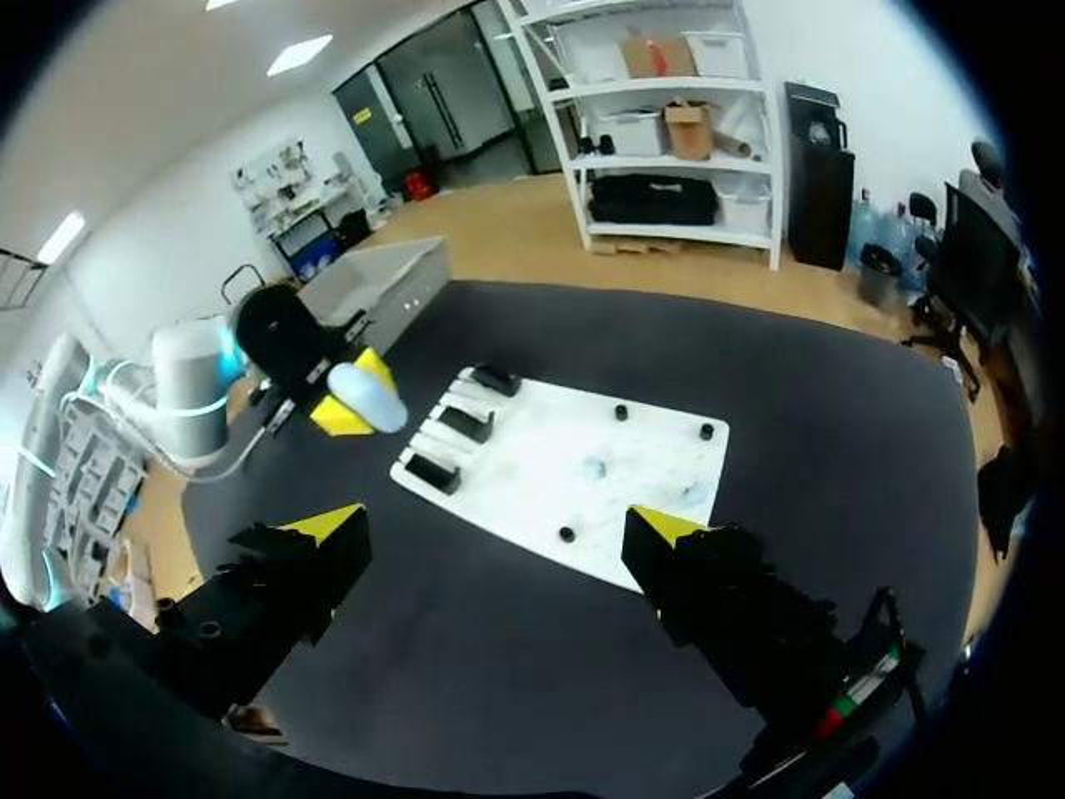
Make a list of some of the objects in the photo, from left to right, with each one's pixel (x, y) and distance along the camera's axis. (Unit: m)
1. white plastic board: [558, 478]; 0.292 m
2. black fabric bag: [633, 198]; 1.691 m
3. white storage bin: [643, 132]; 1.254 m
4. white metal shelf: [681, 232]; 1.624 m
5. cardboard box: [691, 133]; 1.100 m
6. white metal shelf: [719, 162]; 1.159 m
7. white storage bin: [744, 200]; 1.282 m

